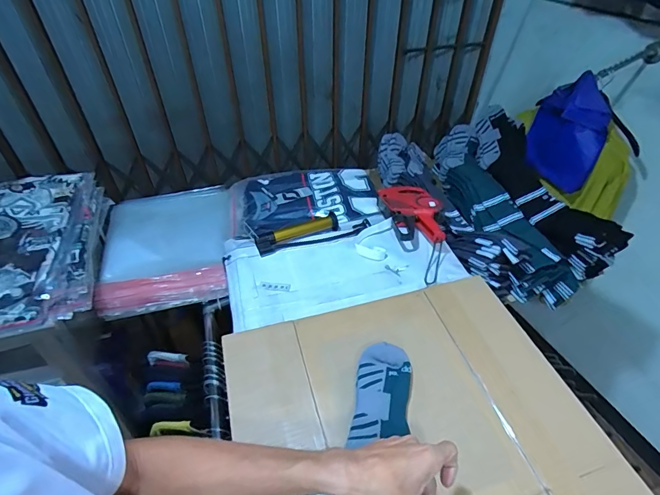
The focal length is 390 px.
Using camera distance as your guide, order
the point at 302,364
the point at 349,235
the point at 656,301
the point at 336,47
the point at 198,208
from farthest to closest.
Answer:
the point at 336,47
the point at 656,301
the point at 198,208
the point at 349,235
the point at 302,364

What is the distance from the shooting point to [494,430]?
0.574m

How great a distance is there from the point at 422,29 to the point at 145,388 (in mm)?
1830

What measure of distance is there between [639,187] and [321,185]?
1.148 metres

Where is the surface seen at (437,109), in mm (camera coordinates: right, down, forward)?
(577, -740, 2106)

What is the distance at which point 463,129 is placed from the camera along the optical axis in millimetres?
1160

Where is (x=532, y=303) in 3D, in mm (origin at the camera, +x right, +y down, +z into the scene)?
(874, 241, 1698)

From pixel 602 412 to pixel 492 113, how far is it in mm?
1217

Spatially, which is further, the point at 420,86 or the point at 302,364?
the point at 420,86

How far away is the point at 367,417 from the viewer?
0.558m

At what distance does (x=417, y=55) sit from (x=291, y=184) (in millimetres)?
1202

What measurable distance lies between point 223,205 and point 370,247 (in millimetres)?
485

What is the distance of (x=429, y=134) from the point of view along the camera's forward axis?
2.209 m

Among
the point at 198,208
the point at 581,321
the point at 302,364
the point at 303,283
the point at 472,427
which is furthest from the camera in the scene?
the point at 581,321

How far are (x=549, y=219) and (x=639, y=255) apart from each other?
726mm

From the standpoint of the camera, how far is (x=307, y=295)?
2.501 feet

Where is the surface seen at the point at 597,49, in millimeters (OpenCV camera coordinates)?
(989, -732, 1451)

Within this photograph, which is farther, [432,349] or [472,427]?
[432,349]

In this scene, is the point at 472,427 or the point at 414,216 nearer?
the point at 472,427

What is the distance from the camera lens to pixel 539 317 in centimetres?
170.8

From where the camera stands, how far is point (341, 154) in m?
2.010

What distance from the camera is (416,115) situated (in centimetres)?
209.8

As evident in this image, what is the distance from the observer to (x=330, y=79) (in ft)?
6.485
